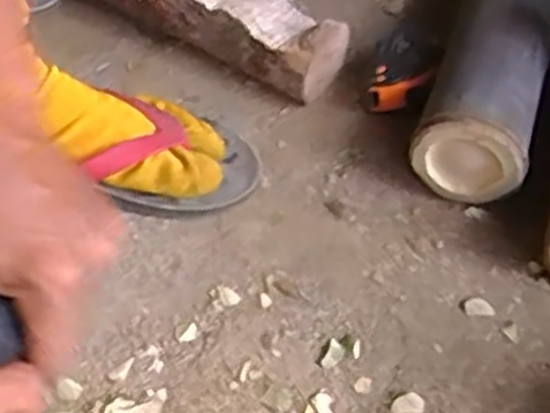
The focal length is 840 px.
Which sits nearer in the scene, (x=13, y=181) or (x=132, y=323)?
(x=13, y=181)

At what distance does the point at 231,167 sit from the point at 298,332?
137 mm

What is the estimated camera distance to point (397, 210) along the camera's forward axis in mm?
592

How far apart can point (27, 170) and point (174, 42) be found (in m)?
0.374

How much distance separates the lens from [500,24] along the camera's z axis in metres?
0.607

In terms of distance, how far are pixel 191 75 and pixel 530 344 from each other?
0.335 meters

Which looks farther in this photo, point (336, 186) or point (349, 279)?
point (336, 186)

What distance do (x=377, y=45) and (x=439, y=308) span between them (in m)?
0.240

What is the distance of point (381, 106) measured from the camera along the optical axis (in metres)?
0.641

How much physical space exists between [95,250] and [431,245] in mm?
284

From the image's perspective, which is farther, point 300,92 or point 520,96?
point 300,92

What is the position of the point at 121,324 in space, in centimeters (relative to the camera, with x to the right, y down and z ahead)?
(-9.4, 7.2, 52.8)

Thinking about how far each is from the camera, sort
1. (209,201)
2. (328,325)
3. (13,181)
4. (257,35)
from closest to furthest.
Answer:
(13,181) < (328,325) < (209,201) < (257,35)

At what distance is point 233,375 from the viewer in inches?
19.72

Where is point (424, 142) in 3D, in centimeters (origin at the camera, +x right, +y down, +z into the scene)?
(10.1, -4.3, 56.0)

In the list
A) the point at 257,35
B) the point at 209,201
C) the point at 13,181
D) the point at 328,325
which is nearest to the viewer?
the point at 13,181

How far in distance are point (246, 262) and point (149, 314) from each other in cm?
7.2

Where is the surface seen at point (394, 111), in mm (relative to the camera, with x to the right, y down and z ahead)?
(92, -73, 639)

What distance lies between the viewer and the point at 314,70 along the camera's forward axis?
0.633 m

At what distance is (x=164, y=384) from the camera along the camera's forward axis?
1.639 feet

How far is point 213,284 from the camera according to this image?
54.5 cm

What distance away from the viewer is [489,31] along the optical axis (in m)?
0.600

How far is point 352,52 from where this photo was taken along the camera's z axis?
0.704 metres
